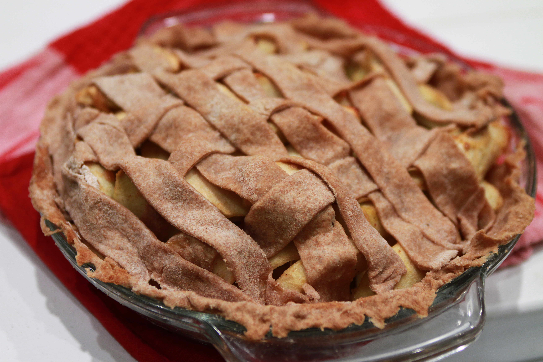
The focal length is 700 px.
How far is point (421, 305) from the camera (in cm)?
30.6
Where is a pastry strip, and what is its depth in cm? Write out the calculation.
Location: (361, 146)
Opposite edges: (245, 47), (455, 242)
Size in the image = sqrt((455 - 245)^2 + (242 - 47)^2) = 287 px
Actual size: about 14.4 cm
Depth = focal length * actual size / size in the image = 700 * 14.4 / 287 = 35.1 cm
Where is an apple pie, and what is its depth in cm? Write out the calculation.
Location: (280, 173)
Opposite edges: (37, 166), (516, 181)
Size in the image = sqrt((516 - 37)^2 + (181 - 166)^2) = 479 px
Actual size: about 23.6 cm
Depth = focal length * actual size / size in the image = 700 * 23.6 / 479 = 34.5 cm
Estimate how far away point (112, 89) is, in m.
0.37
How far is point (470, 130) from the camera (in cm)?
37.5
